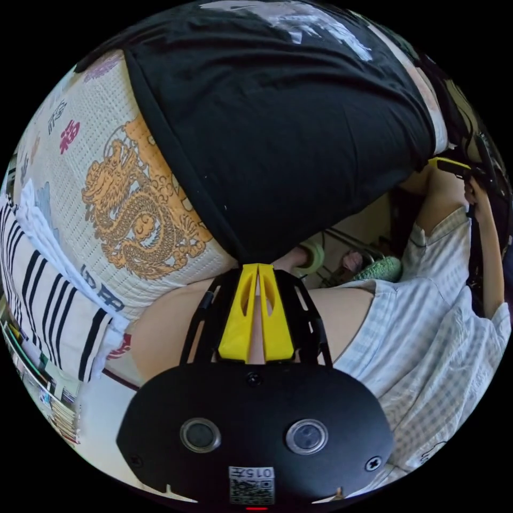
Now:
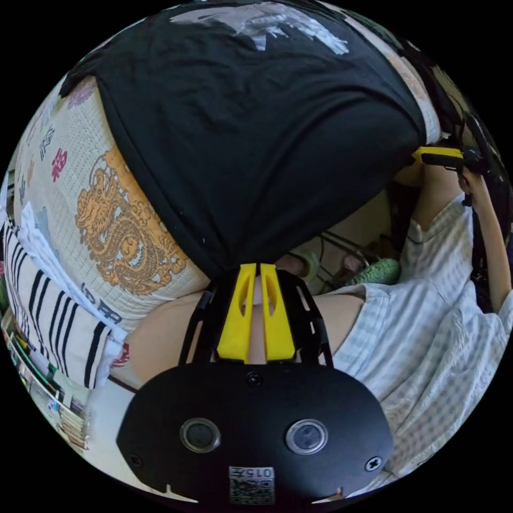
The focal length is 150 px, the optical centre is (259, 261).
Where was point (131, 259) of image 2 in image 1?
[143, 239]
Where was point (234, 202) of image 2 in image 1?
[266, 186]
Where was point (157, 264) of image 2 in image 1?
[173, 245]
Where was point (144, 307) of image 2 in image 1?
[150, 294]
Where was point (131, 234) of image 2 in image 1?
[147, 211]
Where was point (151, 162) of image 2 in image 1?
[182, 134]
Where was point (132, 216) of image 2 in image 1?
[151, 191]
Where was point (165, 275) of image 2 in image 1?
[180, 258]
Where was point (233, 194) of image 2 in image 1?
[266, 178]
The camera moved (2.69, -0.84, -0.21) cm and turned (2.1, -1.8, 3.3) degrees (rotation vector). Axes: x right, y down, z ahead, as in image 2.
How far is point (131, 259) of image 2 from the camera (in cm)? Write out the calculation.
Same point in image 1: (143, 239)
Lens distortion: too large to triangulate
Depth by eye: about 12.1 cm
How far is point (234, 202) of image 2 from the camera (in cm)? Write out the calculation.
Same point in image 1: (266, 186)
Lens distortion: small
Corrected for the turn = (266, 186) rotated by (-2.1, 1.8, -3.3) degrees = (266, 192)
Disparity in x = 266 - 234 = 32 px
Pixels from centre = 266 - 259 = 7 px
Depth = (focal length * move right - pixels from centre * move ahead) / disparity = (150 * 2.69 - 7 * (-0.21)) / 32 = (403.5 - (-1.47)) / 32 = 404.97 / 32 = 12.7 cm
